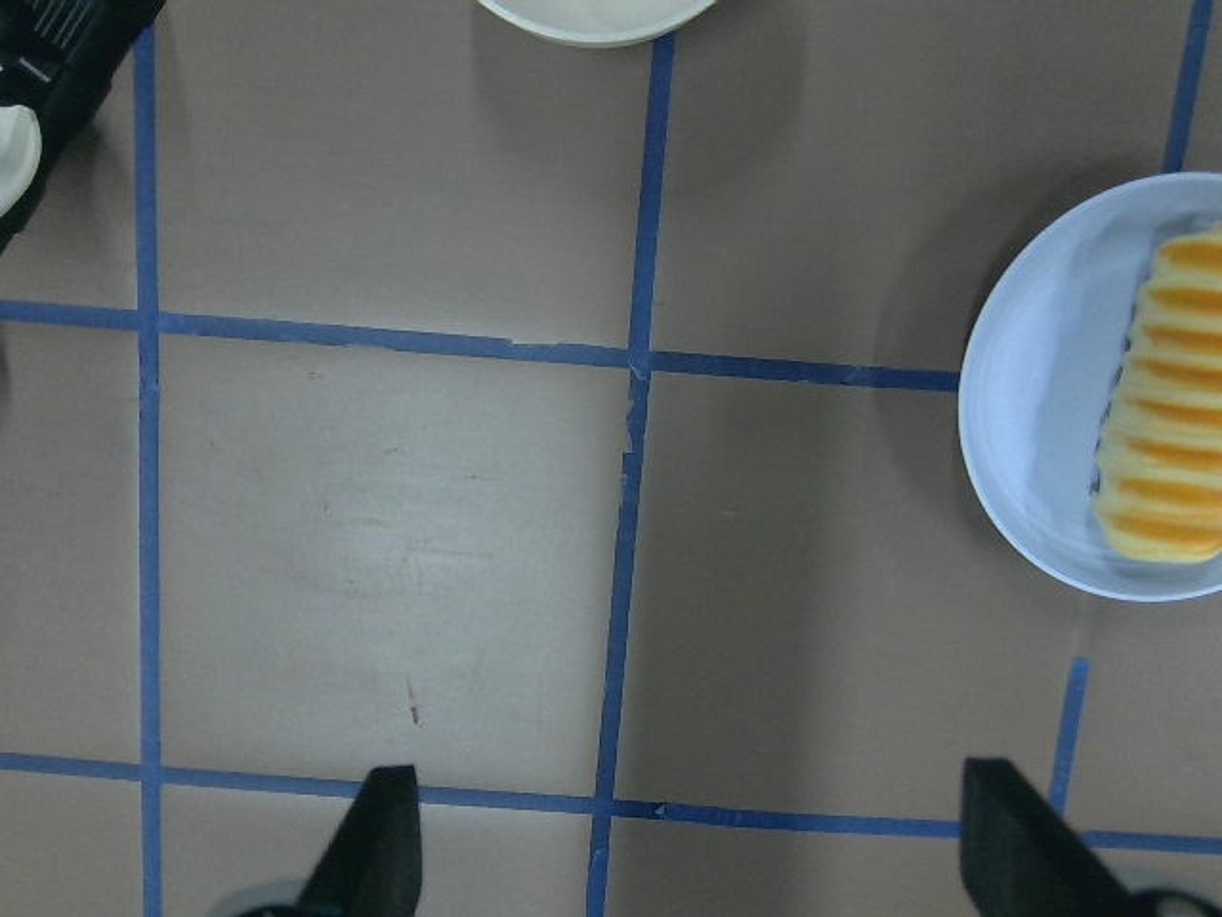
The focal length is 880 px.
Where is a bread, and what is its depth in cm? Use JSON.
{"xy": [1159, 440], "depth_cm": 39.9}
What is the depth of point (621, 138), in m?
0.418
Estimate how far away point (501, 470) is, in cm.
44.6
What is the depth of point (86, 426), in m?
0.444
